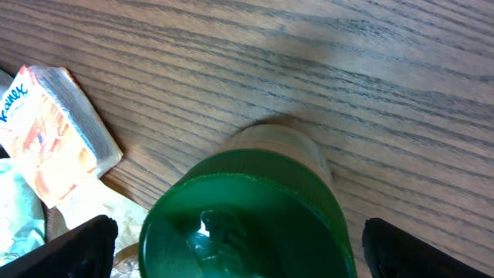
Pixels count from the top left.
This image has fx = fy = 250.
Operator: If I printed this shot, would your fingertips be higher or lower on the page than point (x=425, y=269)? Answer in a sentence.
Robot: The fingertips are higher in the shot.
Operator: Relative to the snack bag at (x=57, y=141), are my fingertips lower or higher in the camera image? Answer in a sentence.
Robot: The fingertips are lower in the camera image.
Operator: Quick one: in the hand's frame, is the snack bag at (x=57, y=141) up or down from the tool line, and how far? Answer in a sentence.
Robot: I'd say 0.8 centimetres up.
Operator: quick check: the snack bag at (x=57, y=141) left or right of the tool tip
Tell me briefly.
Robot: The snack bag at (x=57, y=141)? left.
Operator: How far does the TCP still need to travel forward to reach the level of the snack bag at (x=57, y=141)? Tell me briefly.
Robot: 6.0 centimetres ahead.
